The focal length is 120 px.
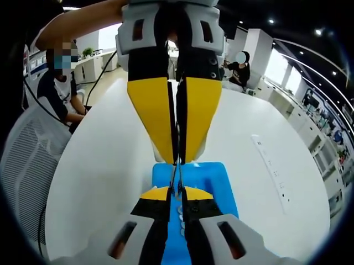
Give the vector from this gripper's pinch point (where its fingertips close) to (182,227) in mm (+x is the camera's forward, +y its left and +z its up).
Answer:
(20, -2, -88)

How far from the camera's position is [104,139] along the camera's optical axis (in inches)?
10.00

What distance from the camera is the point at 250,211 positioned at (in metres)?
0.171

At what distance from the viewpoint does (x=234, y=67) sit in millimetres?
1605

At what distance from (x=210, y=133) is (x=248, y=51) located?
425.9 centimetres

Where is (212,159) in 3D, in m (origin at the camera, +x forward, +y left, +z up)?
(0.264, -0.081, -0.057)

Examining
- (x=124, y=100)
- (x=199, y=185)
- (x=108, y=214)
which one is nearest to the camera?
(x=108, y=214)

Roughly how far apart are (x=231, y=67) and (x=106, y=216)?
226.3cm

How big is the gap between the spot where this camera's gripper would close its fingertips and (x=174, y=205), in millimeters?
77

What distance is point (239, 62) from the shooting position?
4.815 ft

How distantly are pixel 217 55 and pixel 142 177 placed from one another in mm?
219

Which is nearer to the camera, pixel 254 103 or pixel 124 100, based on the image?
pixel 124 100

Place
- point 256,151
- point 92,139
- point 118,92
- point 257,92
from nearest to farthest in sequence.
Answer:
point 92,139
point 256,151
point 118,92
point 257,92

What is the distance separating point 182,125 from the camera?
6.2 cm

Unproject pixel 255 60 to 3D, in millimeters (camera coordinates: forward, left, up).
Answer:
(2592, -2510, 2422)

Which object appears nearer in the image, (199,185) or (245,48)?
(199,185)

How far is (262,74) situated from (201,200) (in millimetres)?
4638

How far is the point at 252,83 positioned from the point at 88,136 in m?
2.399

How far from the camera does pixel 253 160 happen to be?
0.276 meters

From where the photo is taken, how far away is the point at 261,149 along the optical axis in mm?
312

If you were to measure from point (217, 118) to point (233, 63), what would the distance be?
1821 mm

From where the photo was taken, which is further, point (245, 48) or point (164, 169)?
point (245, 48)

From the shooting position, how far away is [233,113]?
0.448m

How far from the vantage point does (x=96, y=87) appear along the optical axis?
2139 millimetres

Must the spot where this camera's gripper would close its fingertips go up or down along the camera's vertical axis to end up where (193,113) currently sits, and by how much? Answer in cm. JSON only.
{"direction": "up", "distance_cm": 7.2}

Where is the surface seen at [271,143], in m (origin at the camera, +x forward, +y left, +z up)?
(0.346, -0.358, -0.034)

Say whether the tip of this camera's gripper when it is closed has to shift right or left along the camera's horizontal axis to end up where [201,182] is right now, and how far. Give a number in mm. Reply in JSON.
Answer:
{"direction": "right", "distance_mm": 41}
